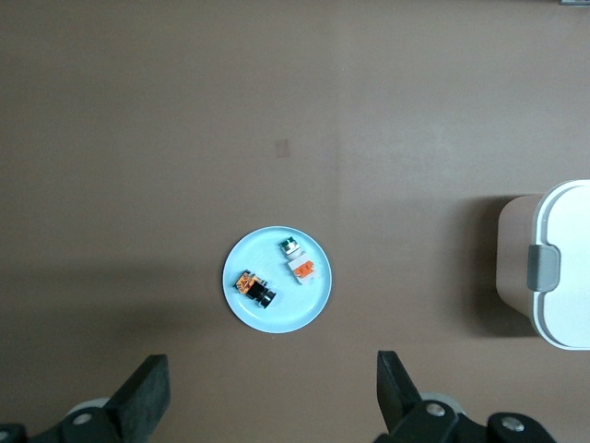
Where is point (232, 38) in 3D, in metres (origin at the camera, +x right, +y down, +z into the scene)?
(-0.110, -0.310, 0.588)

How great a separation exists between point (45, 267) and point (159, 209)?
0.22m

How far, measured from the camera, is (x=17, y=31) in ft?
1.89

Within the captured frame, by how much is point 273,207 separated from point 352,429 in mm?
429

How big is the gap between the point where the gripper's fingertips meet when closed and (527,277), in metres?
0.46

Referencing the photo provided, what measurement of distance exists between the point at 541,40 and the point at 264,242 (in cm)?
58.7

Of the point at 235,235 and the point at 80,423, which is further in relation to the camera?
the point at 235,235

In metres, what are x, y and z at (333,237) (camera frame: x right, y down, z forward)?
(0.060, 0.021, 0.620)

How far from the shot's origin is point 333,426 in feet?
2.12

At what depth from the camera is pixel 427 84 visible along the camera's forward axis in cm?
60.6

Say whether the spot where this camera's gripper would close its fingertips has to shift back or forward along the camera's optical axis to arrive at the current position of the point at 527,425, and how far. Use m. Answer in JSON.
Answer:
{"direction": "back", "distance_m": 0.071}

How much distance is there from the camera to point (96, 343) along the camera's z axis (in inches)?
24.37

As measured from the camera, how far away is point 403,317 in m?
0.64

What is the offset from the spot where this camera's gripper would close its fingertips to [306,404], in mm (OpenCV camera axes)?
(24, 261, 477)

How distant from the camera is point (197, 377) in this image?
2.069 ft

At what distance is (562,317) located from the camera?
1.575 ft

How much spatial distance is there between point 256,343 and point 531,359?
504 millimetres

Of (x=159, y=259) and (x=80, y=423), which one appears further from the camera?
(x=159, y=259)

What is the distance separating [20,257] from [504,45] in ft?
2.96

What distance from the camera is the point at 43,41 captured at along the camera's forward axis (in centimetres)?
57.8

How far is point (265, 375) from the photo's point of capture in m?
0.64

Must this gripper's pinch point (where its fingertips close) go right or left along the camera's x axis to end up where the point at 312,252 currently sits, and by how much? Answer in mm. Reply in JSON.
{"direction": "right", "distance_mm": 34}

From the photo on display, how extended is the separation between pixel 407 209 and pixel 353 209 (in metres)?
0.10

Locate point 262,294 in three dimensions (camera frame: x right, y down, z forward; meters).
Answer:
(-0.061, 0.116, 0.599)

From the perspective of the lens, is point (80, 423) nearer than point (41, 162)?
Yes
